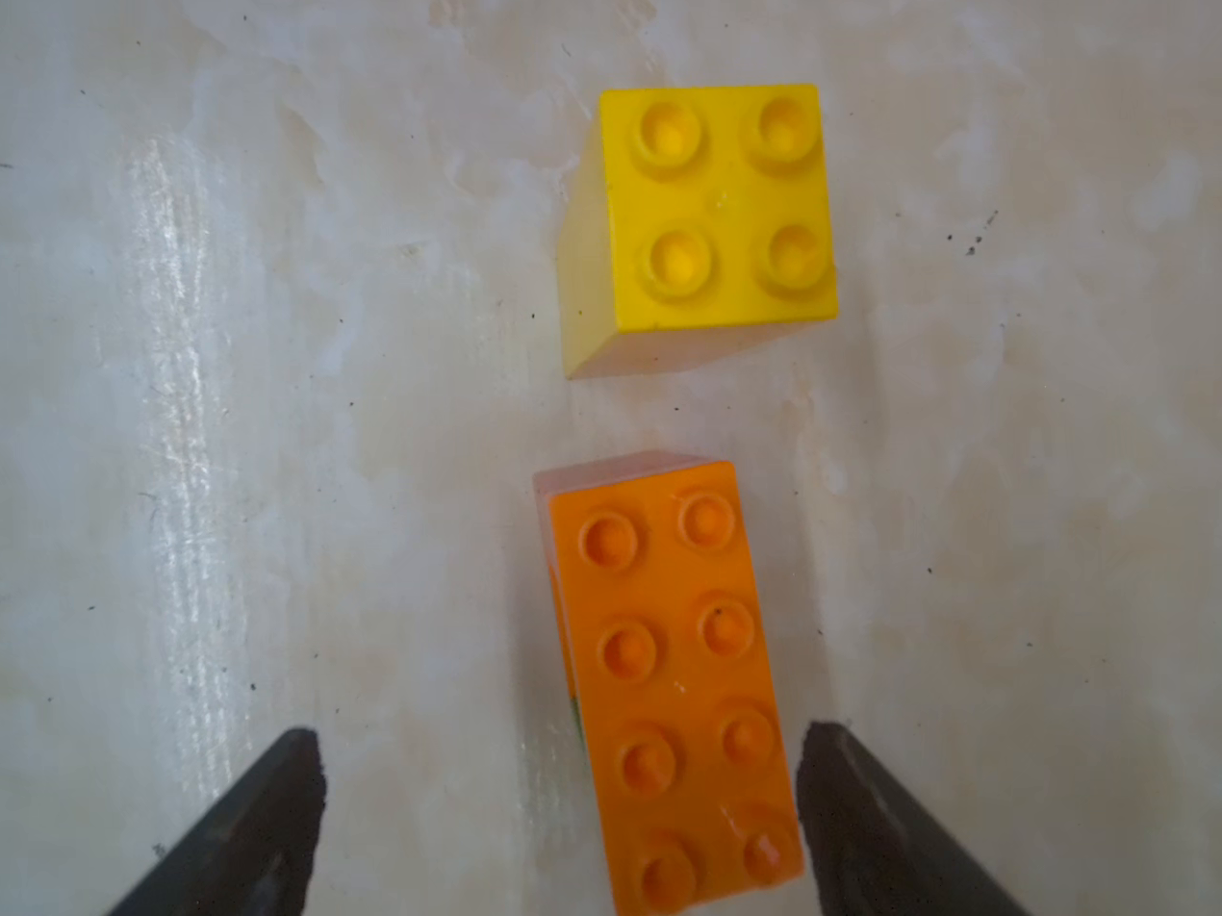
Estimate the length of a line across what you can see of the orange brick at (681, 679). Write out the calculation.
Physical span ≈ 3.2 cm
Edges: (575, 698), (768, 664)
Span in the image = sqrt((768 - 575)^2 + (698 - 664)^2) = 196 px
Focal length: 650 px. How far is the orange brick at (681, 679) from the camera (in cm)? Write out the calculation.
Distance = focal length * physical span / span in the image = 650 * 3.2 / 196 = 10.6 cm
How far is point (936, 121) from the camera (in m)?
0.176
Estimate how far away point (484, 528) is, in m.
0.160
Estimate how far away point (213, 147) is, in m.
0.159
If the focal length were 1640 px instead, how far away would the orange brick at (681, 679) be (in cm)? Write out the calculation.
Distance = focal length * physical span / span in the image = 1640 * 3.2 / 196 = 26.8 cm
